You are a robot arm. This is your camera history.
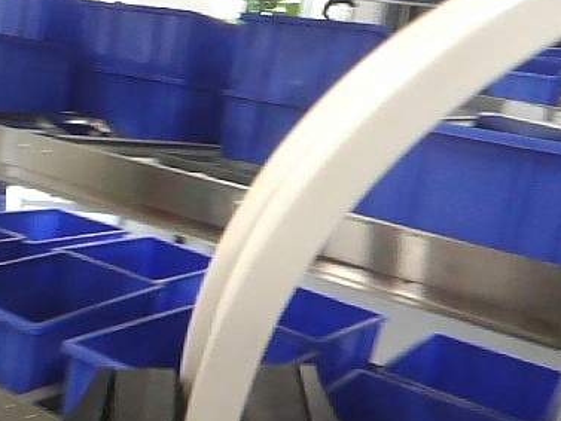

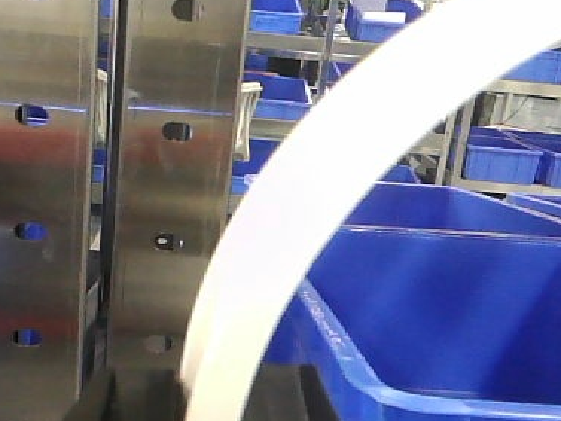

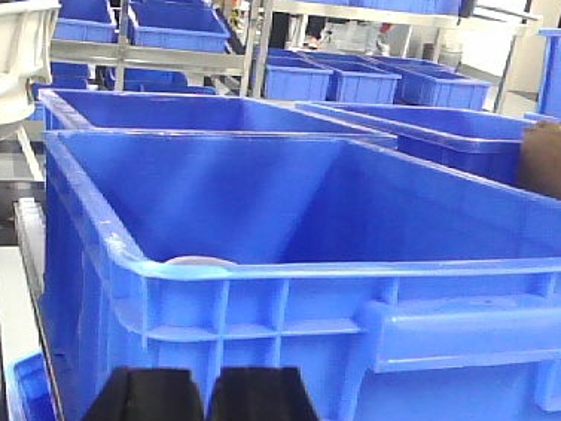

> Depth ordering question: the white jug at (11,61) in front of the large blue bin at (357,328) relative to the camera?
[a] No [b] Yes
a
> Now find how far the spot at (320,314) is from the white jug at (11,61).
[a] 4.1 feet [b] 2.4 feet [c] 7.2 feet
c
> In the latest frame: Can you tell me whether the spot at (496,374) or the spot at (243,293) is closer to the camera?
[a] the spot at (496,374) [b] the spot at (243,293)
b
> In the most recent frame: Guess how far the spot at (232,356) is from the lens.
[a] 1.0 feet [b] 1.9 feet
a
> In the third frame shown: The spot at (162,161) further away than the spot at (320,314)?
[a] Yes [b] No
a
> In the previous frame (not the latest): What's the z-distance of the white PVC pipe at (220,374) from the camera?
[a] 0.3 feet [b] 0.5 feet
a
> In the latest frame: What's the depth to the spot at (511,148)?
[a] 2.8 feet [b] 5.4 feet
a
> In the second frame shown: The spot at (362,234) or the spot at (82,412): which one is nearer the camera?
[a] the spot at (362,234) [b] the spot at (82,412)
b
